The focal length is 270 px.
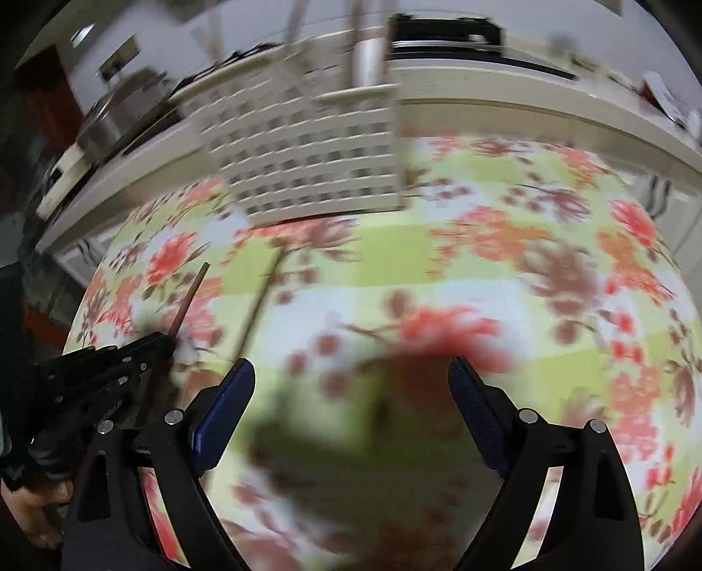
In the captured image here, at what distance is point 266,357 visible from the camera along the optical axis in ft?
0.540

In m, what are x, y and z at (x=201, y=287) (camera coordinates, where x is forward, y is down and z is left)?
(0.214, -0.003, 0.134)

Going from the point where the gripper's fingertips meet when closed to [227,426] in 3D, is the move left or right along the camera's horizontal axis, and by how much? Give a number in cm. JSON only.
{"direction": "left", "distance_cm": 4.5}

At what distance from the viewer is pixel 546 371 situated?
4.88 inches

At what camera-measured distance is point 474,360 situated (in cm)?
13.9

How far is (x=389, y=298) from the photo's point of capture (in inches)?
6.80

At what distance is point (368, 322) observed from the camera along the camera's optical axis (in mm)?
166

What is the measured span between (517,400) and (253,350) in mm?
166

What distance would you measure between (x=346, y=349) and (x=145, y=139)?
20.30 inches

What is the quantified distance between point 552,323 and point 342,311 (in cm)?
14.0

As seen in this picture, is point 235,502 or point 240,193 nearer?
point 235,502

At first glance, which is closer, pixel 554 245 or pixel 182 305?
pixel 554 245

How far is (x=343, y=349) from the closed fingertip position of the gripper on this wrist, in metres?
0.031

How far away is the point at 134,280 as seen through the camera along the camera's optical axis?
0.250m

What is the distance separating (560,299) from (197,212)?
1.255 feet

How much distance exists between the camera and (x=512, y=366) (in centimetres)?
13.2

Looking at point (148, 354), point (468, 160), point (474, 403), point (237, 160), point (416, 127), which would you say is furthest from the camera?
point (416, 127)

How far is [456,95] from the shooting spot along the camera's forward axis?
0.218 metres

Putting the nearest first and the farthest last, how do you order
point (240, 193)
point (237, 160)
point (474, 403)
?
point (474, 403) → point (237, 160) → point (240, 193)

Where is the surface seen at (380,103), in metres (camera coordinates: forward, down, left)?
(0.138, -0.116, -0.017)

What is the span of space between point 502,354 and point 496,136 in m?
0.285

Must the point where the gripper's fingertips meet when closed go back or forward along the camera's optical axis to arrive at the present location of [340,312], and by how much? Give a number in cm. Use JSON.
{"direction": "forward", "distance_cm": 4.4}

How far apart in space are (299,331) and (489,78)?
0.310 m

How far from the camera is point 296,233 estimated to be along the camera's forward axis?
22.5 centimetres

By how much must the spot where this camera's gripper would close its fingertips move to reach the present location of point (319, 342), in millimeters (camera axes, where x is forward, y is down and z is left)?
(35, -5, 21)

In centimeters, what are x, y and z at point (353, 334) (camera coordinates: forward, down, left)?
(16.3, 2.6, -0.1)

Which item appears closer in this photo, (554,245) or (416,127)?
(554,245)
